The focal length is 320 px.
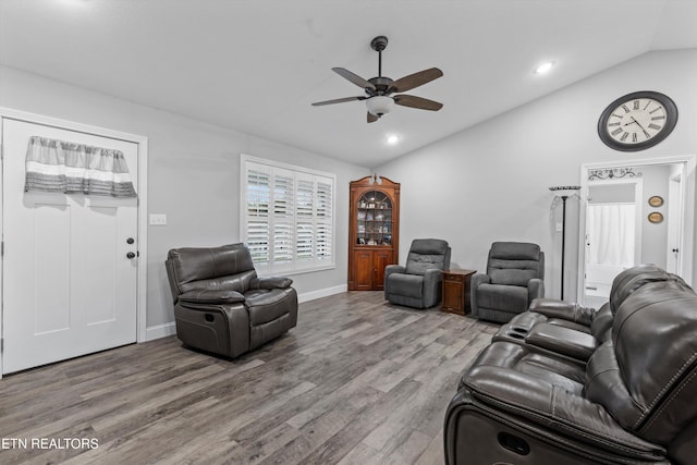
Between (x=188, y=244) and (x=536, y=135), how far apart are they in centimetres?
523

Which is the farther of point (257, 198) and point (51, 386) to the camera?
point (257, 198)

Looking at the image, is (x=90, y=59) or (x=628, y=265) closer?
(x=90, y=59)

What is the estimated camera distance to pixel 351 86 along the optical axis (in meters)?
3.57

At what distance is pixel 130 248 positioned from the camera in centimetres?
333

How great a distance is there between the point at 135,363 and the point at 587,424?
11.0 ft

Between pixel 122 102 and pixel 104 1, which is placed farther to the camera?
pixel 122 102

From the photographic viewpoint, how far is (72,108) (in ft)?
9.61

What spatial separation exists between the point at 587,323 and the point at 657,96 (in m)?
3.70

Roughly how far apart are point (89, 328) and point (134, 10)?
9.23 feet

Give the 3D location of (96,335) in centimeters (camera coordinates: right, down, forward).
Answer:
(-247, 101, 312)

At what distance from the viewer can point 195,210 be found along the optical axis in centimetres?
385

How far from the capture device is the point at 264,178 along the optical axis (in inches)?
183

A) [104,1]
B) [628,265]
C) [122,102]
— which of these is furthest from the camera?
[628,265]

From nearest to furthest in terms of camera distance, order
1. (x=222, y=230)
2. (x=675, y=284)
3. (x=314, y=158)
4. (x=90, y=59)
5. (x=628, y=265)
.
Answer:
1. (x=675, y=284)
2. (x=90, y=59)
3. (x=222, y=230)
4. (x=314, y=158)
5. (x=628, y=265)

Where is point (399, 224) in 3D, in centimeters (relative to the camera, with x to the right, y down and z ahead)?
(102, -15, 639)

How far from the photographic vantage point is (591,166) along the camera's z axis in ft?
14.9

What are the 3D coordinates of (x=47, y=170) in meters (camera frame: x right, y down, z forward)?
(-2.63, -0.54, 2.77)

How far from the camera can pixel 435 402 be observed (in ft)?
7.54

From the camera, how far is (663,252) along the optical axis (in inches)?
215

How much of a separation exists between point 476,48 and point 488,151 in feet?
7.46

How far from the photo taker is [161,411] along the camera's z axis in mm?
2148

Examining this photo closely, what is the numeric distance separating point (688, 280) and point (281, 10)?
5.55 metres
